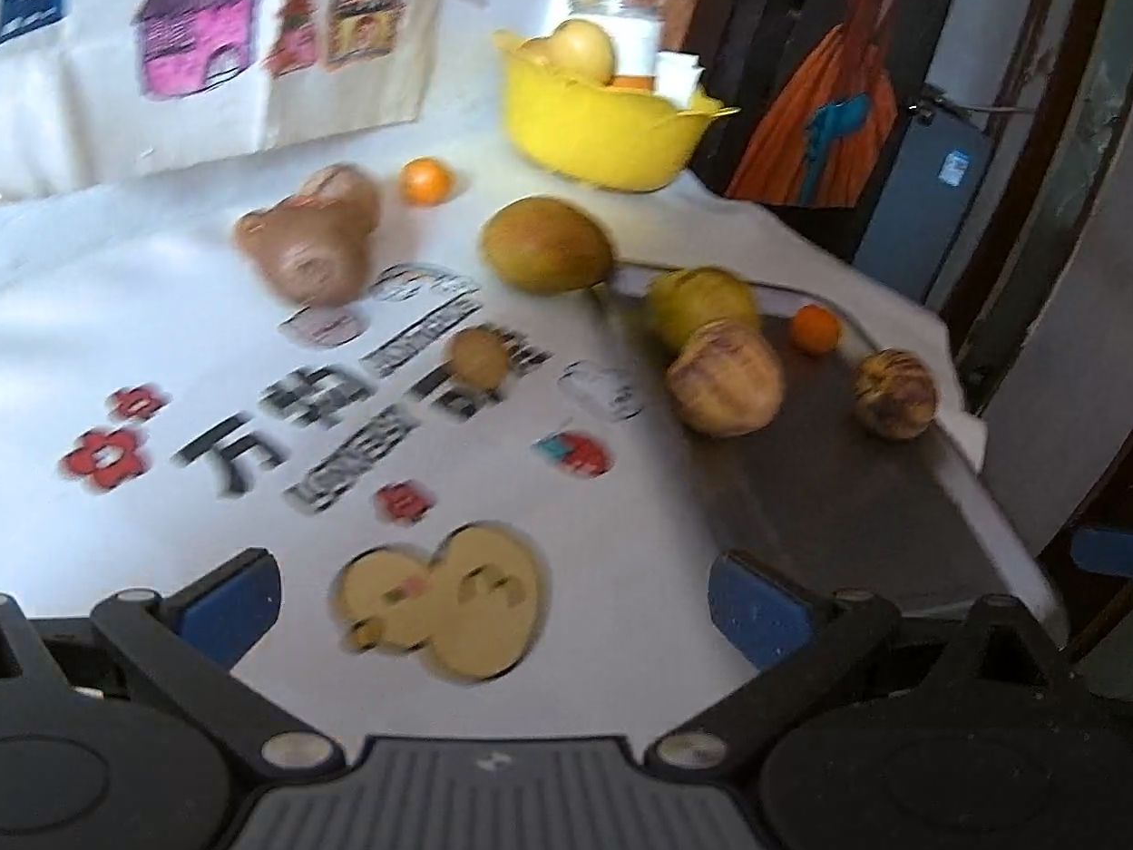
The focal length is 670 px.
Operator: In which direction, leftward or rightward from the camera, would a sideways sweep of the yellow-green fruit at column 541, row 244 bring it into contact with the small orange at column 813, row 326?
Robot: rightward
Operator: Seen from the camera, in which direction would pushing the small orange at column 813, row 326 sideways never bring it nearer to the yellow-green fruit at column 541, row 244: right or left?
Robot: right
